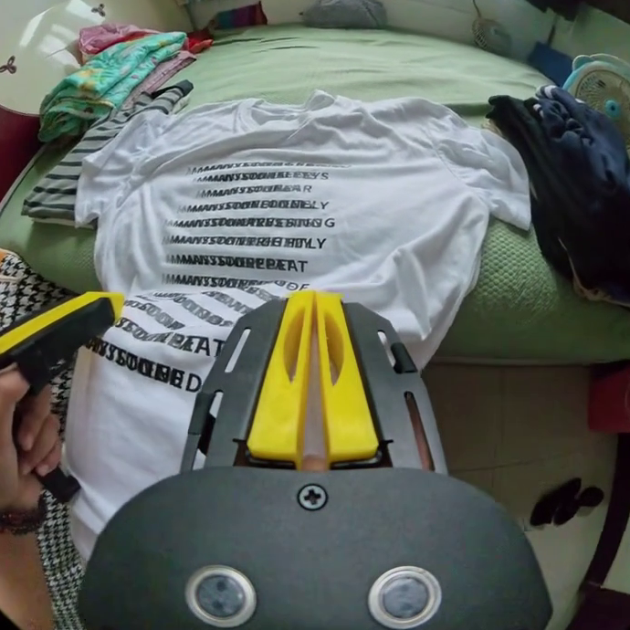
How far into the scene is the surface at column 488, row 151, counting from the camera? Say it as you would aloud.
twenty-seven centimetres
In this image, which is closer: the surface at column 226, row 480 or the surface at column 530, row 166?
the surface at column 226, row 480
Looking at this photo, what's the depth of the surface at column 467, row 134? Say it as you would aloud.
twenty-nine centimetres
